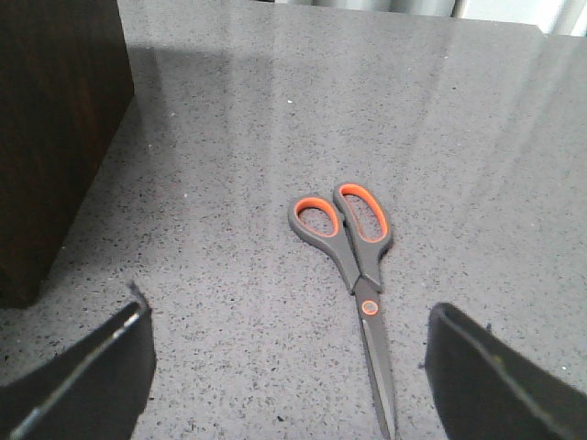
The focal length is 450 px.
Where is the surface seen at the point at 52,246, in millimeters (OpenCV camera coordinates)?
(-165, 24, 306)

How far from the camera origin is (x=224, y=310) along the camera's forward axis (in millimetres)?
296

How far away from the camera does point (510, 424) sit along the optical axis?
7.0cm

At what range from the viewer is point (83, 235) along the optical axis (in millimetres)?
328

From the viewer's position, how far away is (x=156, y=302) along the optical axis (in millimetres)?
296

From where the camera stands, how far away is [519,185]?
1.334 feet

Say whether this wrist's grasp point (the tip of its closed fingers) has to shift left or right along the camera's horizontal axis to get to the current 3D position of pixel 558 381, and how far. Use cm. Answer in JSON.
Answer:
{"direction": "right", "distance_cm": 4.5}

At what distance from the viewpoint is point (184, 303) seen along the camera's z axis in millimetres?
297

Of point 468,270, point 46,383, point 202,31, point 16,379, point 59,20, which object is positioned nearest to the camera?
point 46,383

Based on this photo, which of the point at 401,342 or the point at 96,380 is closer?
the point at 96,380

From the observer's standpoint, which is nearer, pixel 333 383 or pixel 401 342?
pixel 333 383

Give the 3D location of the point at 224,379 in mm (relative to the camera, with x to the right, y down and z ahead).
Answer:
(-43, 99, 265)

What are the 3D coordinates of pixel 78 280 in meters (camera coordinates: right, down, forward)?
(-0.146, 0.047, 0.302)

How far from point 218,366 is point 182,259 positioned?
3.34 inches

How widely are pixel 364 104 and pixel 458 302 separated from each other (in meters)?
0.244

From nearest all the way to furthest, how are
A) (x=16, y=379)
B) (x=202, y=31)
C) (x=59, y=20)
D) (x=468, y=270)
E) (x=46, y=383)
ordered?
(x=46, y=383), (x=16, y=379), (x=59, y=20), (x=468, y=270), (x=202, y=31)

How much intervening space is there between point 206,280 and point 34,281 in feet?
0.349

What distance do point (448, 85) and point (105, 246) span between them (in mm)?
405

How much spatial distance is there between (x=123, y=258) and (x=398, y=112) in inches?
12.20

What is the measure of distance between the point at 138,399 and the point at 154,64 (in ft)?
1.547

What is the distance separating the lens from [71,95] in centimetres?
31.7

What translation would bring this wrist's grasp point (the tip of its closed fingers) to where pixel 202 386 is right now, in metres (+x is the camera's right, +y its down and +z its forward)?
(-0.055, 0.070, 0.144)

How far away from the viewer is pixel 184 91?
1.542 feet

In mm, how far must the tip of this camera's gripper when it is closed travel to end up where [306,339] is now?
177

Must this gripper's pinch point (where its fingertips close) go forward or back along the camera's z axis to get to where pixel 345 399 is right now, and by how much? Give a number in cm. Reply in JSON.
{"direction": "forward", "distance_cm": 14.5}

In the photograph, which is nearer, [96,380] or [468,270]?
[96,380]

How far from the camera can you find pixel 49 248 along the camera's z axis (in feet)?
0.991
